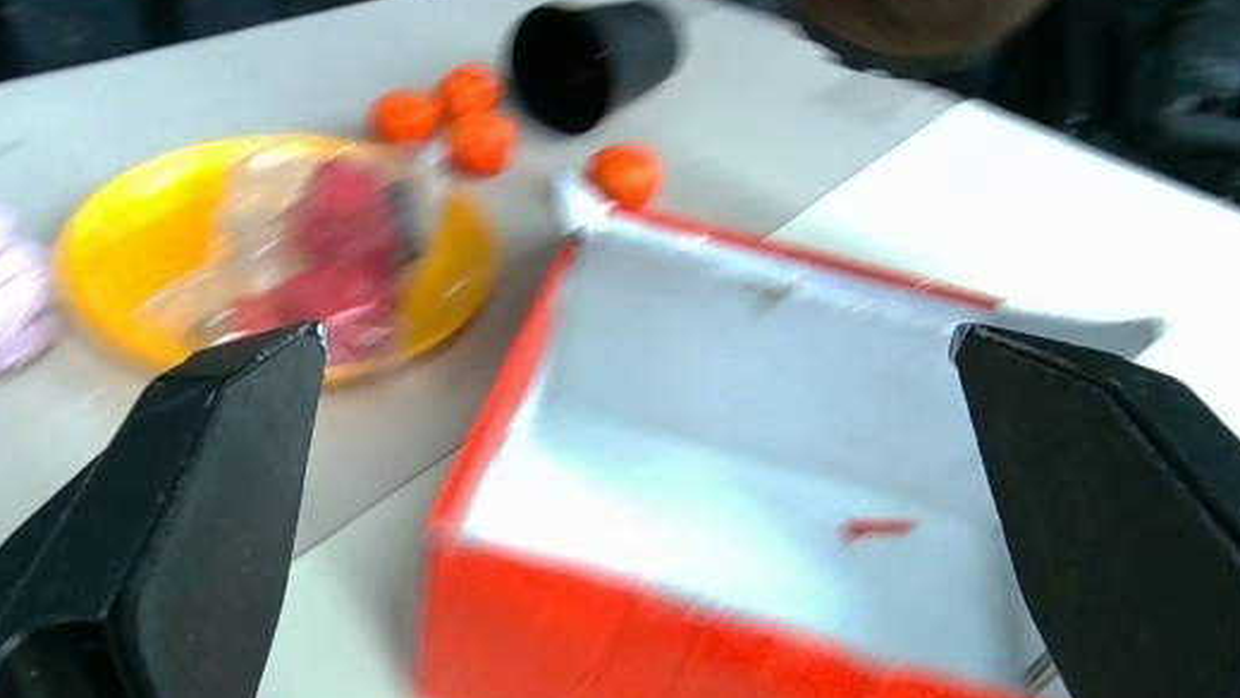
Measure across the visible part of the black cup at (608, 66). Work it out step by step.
Actual size ≈ 10.5 cm
Opposite edges: (512, 72), (674, 63)
Size in pixels = √((674 − 512)² + (72 − 63)²) = 162 px
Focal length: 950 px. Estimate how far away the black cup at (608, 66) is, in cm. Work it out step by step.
Distance from the camera = focal length × actual size ÷ size in pixels = 950 × 10.5 ÷ 162 = 61.6 cm
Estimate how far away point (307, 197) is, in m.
0.434
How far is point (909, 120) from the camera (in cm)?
69.9
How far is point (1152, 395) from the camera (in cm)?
7.6
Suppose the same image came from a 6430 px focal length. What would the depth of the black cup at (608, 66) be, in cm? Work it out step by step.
Distance from the camera = focal length × actual size ÷ size in pixels = 6430 × 10.5 ÷ 162 = 416.8 cm
